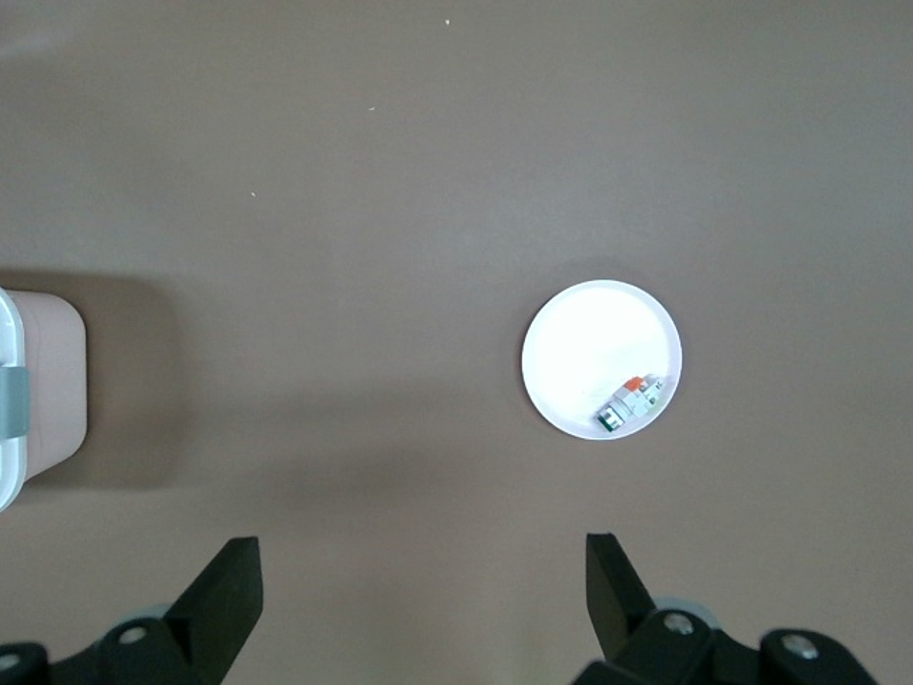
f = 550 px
Operator: Find the true width of the white plate at (x=601, y=334). Give it in cm.
Robot: Probably around 18.3 cm.
